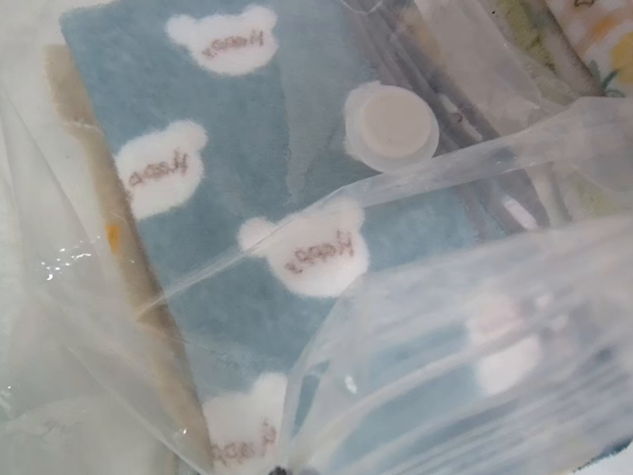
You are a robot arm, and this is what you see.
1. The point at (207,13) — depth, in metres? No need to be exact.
I'd say 0.20 metres.
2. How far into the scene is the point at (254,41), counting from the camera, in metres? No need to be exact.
Looks like 0.20 metres.
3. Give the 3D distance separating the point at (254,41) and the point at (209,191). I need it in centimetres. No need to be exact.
Somewhere around 7 centimetres.
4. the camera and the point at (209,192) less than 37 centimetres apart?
yes
